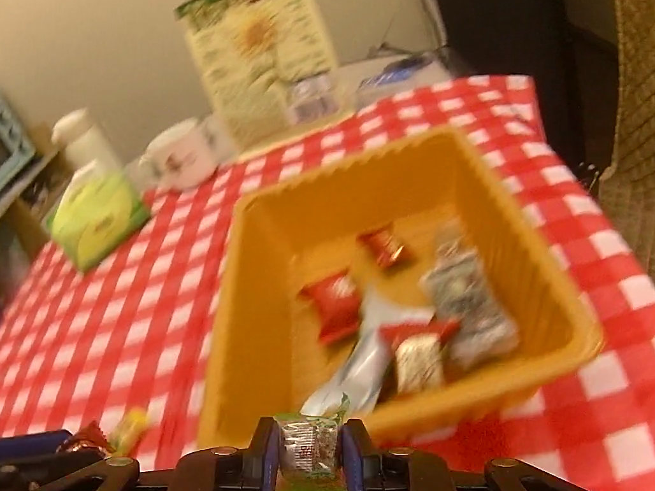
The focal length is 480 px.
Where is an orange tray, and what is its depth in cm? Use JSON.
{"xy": [295, 230], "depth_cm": 44.1}
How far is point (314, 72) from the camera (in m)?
0.618
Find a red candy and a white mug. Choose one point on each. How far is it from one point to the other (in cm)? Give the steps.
Red candy: at (337, 297), depth ≈ 35.4 cm
White mug: at (181, 153), depth ≈ 63.9 cm
Offset in the image plane ≈ 29.8 cm
Depth offset = 63.9 − 35.4 = 28.5 cm
Straight-line distance = √(offset in the image plane² + depth offset²) = √(29.8² + 28.5²) = 41.2 cm
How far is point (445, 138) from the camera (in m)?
0.387
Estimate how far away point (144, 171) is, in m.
0.689
